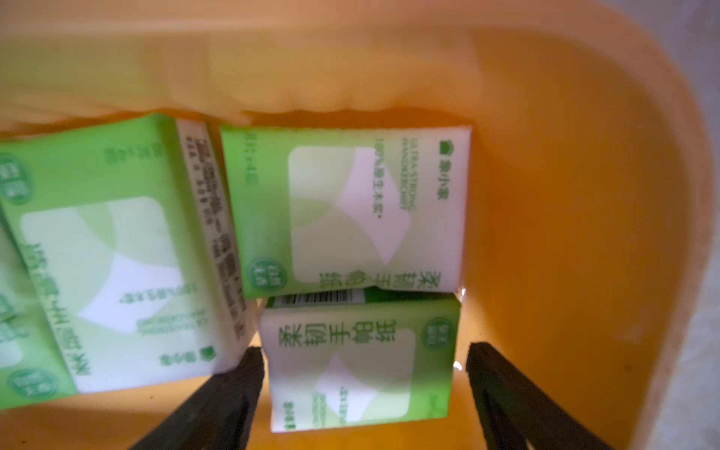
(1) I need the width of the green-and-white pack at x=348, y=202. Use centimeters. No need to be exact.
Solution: Probably around 5 cm.
